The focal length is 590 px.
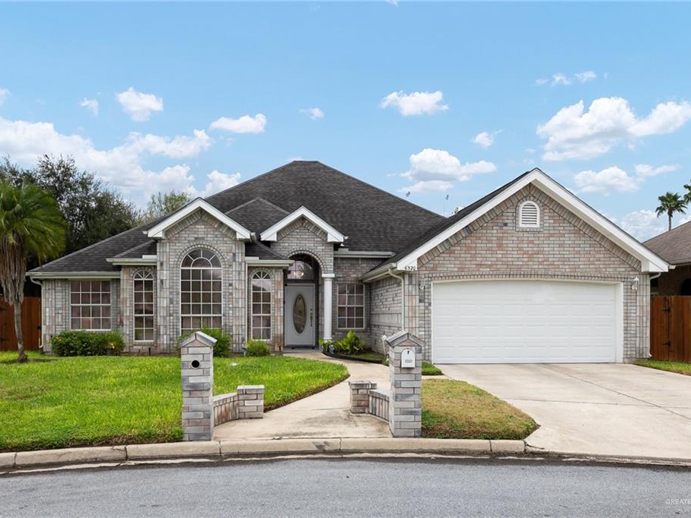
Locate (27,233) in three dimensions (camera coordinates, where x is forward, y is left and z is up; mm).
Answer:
(14883, 8031, 654)

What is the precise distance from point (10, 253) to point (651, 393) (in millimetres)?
15110

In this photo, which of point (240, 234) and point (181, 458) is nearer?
point (181, 458)

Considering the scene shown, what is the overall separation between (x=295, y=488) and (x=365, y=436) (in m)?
1.77

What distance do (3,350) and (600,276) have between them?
1875cm

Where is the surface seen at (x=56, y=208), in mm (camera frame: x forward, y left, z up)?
(16187, 7940, 1381)

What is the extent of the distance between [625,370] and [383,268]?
656cm

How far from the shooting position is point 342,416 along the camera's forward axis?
8.62m

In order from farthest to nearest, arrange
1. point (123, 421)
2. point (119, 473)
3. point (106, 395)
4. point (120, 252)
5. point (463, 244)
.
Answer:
1. point (120, 252)
2. point (463, 244)
3. point (106, 395)
4. point (123, 421)
5. point (119, 473)

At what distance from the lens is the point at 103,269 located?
17672 millimetres

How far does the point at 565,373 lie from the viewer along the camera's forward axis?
44.2 ft

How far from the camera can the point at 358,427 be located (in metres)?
7.93

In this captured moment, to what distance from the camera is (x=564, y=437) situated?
7.62m

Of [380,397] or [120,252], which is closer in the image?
[380,397]

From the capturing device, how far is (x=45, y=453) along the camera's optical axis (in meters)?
6.78

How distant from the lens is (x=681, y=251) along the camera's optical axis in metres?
21.2

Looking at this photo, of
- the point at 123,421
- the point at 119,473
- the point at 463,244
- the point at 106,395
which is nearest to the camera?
the point at 119,473

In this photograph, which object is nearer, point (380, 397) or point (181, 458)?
point (181, 458)

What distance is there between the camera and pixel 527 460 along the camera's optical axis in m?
6.88

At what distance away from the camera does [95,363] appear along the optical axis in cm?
1441

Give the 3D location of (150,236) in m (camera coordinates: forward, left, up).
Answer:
(16.36, 5.42, 0.61)

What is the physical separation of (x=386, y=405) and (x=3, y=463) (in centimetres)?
472

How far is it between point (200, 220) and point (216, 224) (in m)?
0.46
